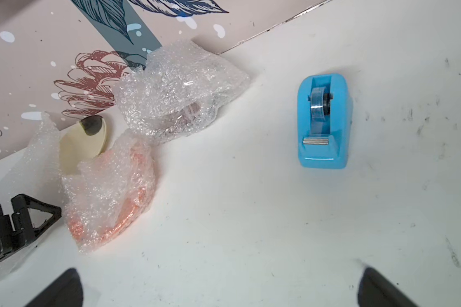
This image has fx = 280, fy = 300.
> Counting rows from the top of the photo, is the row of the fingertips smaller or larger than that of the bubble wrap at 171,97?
The row number is larger for the fingertips.
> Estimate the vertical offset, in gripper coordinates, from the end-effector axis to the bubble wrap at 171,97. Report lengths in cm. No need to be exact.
Move 6 centimeters down.
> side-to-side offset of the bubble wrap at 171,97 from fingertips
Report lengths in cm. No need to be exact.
Should be 7 centimeters left.
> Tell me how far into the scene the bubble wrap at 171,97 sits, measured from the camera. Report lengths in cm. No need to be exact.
The bubble wrap at 171,97 sits about 41 centimeters away.
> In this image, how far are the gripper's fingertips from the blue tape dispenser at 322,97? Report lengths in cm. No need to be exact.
approx 25 centimeters
